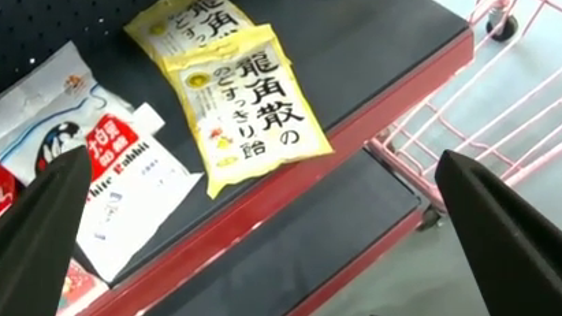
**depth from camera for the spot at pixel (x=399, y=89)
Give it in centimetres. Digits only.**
54

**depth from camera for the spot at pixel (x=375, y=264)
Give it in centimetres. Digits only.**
95

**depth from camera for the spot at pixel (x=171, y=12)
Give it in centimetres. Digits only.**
57

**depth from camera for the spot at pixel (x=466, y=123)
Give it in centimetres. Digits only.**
113

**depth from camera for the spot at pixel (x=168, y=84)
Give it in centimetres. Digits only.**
53

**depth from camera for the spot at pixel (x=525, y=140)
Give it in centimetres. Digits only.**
109

